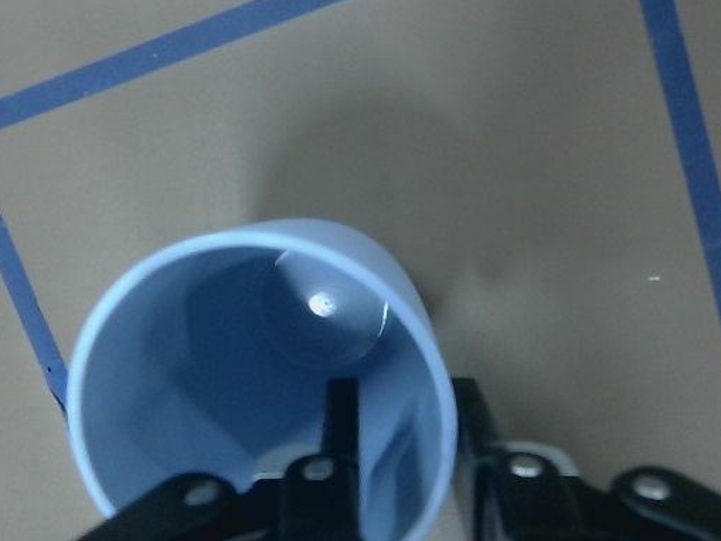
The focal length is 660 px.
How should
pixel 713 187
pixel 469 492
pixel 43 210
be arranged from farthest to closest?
pixel 43 210 → pixel 713 187 → pixel 469 492

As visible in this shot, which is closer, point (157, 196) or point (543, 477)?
point (543, 477)

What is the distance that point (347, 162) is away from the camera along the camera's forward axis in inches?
8.75

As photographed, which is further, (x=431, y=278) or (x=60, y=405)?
(x=60, y=405)

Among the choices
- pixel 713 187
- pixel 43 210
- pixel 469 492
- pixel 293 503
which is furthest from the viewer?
pixel 43 210

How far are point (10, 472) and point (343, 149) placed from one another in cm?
18.6

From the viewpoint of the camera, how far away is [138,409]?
15.9 centimetres

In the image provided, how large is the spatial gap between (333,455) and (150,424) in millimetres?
64

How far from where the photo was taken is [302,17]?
0.698 ft

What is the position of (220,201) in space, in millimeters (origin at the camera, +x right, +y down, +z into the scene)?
(-49, -24, 230)

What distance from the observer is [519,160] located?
21.7 centimetres

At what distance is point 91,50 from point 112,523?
0.572ft

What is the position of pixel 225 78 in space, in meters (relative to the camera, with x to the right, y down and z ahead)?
(-0.045, -0.064, 0.220)

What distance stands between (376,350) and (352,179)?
5.9 cm

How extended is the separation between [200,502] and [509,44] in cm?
16.6

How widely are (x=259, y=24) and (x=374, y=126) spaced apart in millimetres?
50

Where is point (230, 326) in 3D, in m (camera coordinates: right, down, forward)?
(-0.042, 0.018, 0.213)

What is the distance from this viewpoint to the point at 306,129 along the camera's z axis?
221 mm

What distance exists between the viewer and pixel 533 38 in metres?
0.207

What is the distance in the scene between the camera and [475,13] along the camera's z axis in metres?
0.207

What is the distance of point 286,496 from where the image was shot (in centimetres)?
10.6

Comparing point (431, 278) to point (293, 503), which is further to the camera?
point (431, 278)

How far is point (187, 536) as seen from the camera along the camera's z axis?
9.8 cm
